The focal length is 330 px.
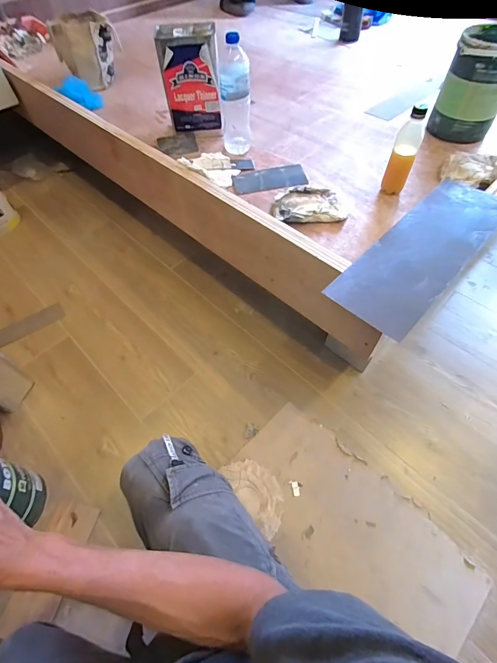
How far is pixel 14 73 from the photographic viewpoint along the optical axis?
1.233 metres

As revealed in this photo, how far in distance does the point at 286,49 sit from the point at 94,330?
4.790ft

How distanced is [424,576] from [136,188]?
4.128ft

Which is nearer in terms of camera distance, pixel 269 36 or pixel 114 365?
pixel 114 365

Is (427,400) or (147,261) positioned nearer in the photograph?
(427,400)

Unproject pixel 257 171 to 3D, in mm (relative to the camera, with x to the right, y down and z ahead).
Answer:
(25, -433, 886)

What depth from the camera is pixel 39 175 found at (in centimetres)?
160.9

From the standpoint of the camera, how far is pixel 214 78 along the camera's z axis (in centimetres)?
87.0

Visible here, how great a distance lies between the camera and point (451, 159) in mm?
833

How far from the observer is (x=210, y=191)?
31.28 inches

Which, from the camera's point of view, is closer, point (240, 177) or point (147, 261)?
point (240, 177)

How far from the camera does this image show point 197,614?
32.1 centimetres

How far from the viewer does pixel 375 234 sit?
74.4 centimetres

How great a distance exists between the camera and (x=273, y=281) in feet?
2.650

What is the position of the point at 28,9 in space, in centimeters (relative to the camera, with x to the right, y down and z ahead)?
(-101.0, -147.9, 149.6)

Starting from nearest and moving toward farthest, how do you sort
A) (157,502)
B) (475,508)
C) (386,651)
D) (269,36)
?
(386,651)
(157,502)
(475,508)
(269,36)

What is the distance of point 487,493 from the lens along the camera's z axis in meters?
0.776

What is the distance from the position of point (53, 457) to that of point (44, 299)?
57.6 centimetres

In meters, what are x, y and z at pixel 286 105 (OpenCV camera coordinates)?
(0.126, -0.757, 1.092)

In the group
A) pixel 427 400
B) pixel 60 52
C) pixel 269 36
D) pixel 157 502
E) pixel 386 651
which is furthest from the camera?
pixel 269 36

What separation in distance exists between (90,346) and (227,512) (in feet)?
2.448

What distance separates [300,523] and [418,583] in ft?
0.861

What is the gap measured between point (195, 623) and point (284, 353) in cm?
72.3
